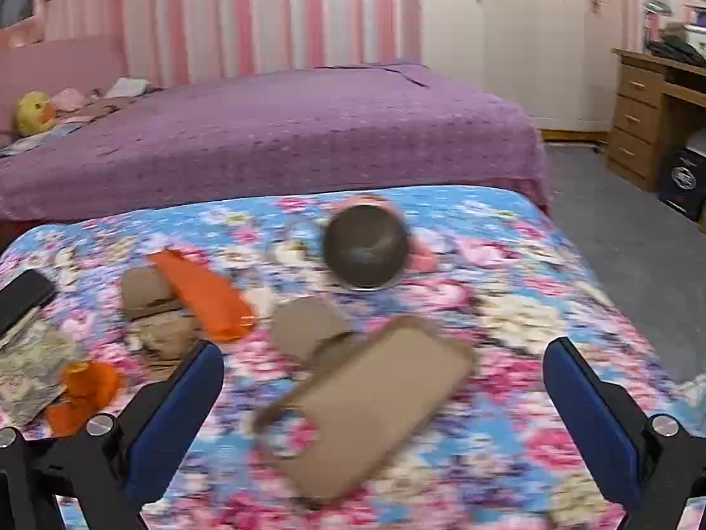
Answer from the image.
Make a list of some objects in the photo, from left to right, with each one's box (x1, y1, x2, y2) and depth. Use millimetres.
1. orange fabric piece: [45, 362, 120, 437], 203 mm
2. brown cloth piece: [120, 266, 183, 320], 292 mm
3. orange fabric piece: [148, 249, 255, 343], 287 mm
4. brown phone case: [253, 316, 475, 505], 229 mm
5. dark metal bowl: [322, 204, 410, 290], 362 mm

